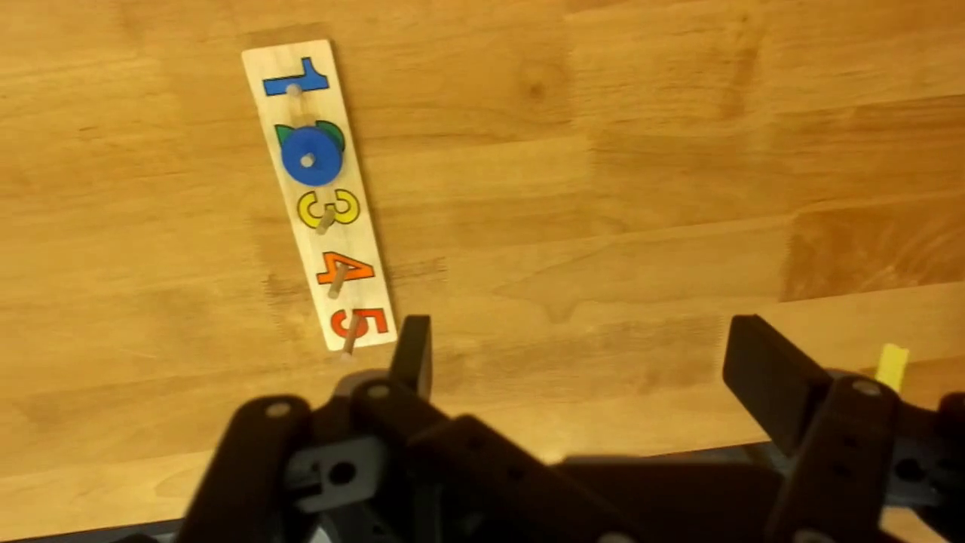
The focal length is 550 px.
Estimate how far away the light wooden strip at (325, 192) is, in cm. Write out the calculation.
Physical span ≈ 21.8 cm
Edge pixels: (284, 44), (368, 346)
Span in pixels = √((368 - 284)² + (346 - 44)²) = 313 px
Depth = focal length · physical span / span in pixels = 550 · 21.8 / 313 = 38.3 cm
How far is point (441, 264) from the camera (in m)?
0.408
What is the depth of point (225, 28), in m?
0.334
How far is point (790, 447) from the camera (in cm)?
13.1
